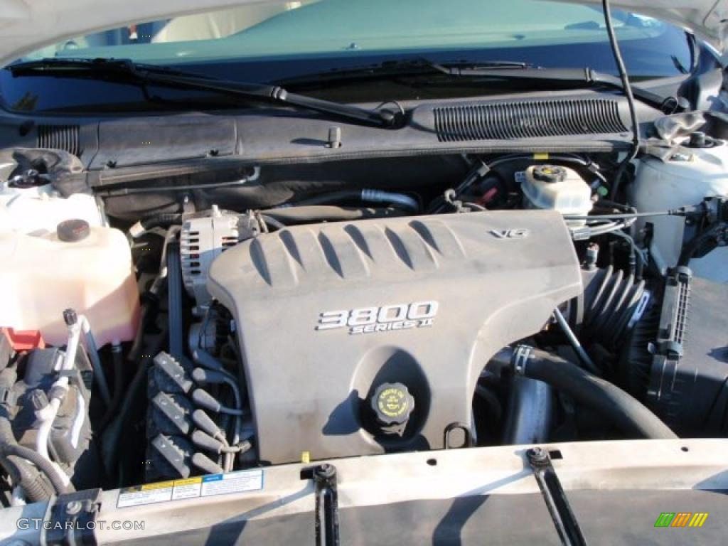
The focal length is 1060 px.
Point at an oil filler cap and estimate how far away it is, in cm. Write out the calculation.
Pixel: (392, 407)
Edge pixels: (390, 383), (394, 433)
Size in pixels = √((394 − 390)² + (433 − 383)²) = 50 px
Actual size ≈ 6.9 cm
Depth = focal length × actual size / size in pixels = 1060 × 6.9 / 50 = 146.3 cm
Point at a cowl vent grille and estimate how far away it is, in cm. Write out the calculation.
Pixel: (527, 119)
Edge pixels: (435, 124), (618, 116)
Size in pixels = √((618 − 435)² + (124 − 116)²) = 183 px
Actual size ≈ 32.1 cm
Depth = focal length × actual size / size in pixels = 1060 × 32.1 / 183 = 185.9 cm
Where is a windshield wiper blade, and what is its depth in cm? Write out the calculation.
Pixel: (202, 84)
Edge pixels: (6, 67), (397, 116)
Size in pixels = √((397 − 6)² + (116 − 67)²) = 394 px
Actual size ≈ 69.6 cm
Depth = focal length × actual size / size in pixels = 1060 × 69.6 / 394 = 187.2 cm
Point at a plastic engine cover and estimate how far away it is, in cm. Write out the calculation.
Pixel: (386, 322)
Edge pixels: (246, 371), (575, 254)
Size in pixels = √((575 − 246)² + (371 − 254)²) = 349 px
Actual size ≈ 49.0 cm
Depth = focal length × actual size / size in pixels = 1060 × 49.0 / 349 = 148.8 cm
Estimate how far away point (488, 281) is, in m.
1.507
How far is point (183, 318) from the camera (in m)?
1.701
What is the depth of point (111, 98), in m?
1.893
